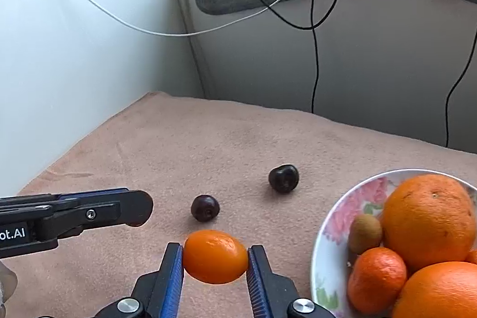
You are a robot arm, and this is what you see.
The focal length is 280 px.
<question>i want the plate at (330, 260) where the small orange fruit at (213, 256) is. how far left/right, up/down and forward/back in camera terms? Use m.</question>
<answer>Left by 0.075 metres, then up by 0.021 metres, then back by 0.053 metres.</answer>
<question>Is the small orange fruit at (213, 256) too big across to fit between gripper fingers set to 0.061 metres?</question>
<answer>No.</answer>
